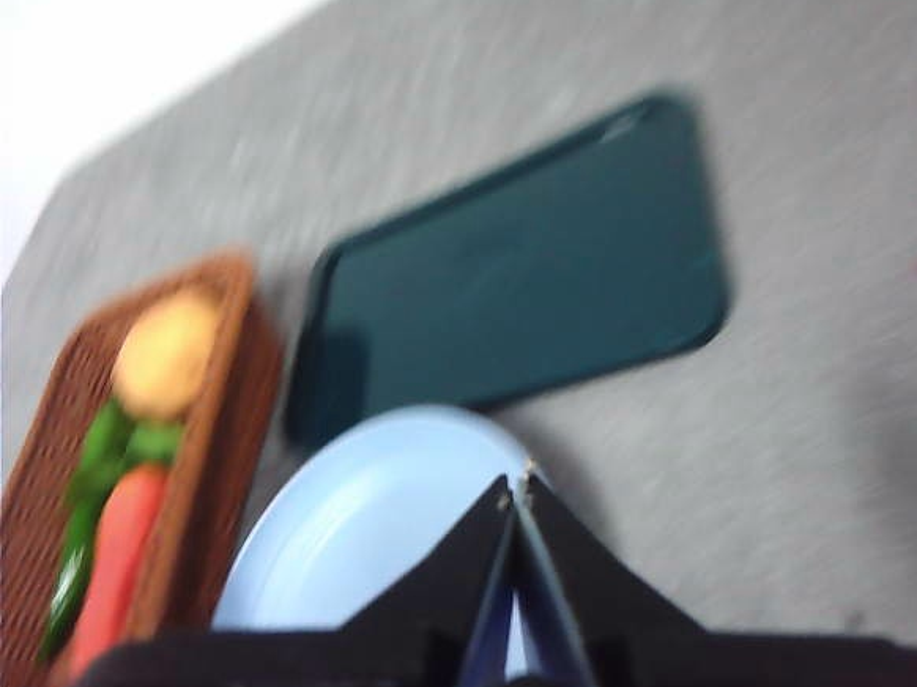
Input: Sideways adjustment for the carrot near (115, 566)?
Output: left 21.3 centimetres
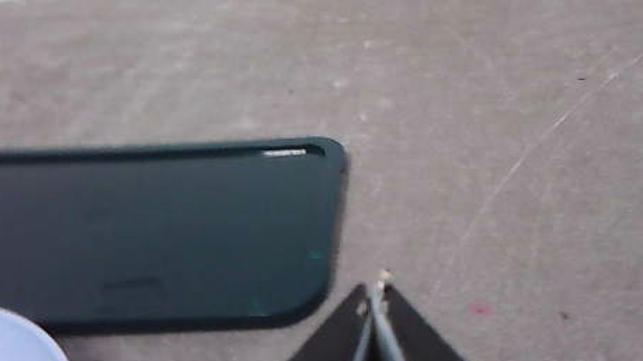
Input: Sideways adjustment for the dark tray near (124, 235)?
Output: left 13.6 centimetres
